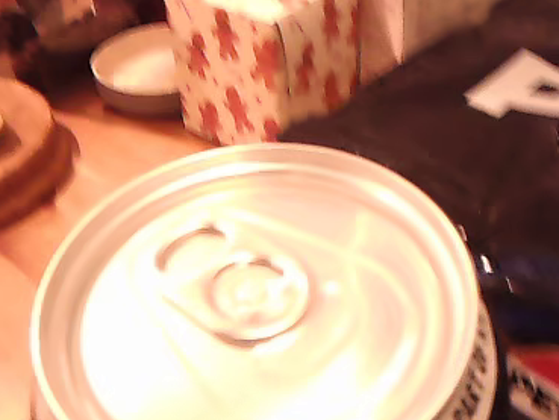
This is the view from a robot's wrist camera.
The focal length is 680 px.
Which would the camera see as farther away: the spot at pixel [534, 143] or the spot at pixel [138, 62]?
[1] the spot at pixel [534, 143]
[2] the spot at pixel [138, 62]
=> 2
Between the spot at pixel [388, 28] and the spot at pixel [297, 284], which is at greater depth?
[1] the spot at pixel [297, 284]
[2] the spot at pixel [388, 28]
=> 2
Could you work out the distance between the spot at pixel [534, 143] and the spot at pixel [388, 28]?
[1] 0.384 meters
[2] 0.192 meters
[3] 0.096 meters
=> 2
